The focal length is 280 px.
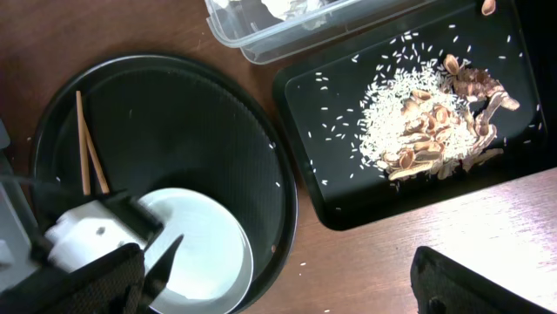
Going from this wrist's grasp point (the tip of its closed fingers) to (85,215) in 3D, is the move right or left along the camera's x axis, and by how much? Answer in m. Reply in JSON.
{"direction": "left", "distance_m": 0.141}

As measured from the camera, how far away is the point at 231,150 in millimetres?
347

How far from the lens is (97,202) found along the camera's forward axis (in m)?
0.21

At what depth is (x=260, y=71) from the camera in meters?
0.33

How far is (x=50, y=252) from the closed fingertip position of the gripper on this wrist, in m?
0.22

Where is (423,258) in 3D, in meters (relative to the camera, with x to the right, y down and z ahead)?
(0.046, 0.032, 0.088)

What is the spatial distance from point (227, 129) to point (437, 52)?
0.814 ft

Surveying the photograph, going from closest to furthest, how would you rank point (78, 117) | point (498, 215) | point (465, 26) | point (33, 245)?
point (33, 245), point (465, 26), point (498, 215), point (78, 117)

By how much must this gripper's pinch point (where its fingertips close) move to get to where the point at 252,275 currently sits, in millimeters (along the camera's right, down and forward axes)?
(-29, 116, 264)

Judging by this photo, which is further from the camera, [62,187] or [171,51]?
[62,187]

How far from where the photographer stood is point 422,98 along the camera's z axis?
0.31 metres

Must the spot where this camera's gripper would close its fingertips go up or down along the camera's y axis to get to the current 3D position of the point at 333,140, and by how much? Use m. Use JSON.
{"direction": "up", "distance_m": 0.053}

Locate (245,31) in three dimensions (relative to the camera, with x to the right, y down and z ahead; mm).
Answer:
(-34, -139, 315)

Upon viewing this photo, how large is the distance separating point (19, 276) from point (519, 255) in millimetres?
602

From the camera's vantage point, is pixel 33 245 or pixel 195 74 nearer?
pixel 33 245

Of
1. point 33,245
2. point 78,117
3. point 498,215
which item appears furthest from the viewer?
point 78,117

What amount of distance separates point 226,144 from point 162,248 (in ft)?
0.55

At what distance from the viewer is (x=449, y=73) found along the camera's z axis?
0.984 feet

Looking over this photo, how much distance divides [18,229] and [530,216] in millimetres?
628

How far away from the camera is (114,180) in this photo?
377mm

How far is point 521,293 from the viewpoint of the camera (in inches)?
12.88

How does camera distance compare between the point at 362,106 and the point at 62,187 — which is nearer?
the point at 362,106

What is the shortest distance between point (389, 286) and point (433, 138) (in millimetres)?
189

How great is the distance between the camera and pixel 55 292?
6.1 cm

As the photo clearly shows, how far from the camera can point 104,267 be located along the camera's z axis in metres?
0.07

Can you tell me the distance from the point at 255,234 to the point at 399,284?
0.19m

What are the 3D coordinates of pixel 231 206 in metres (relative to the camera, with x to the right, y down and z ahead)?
(-0.057, 0.063, 0.358)
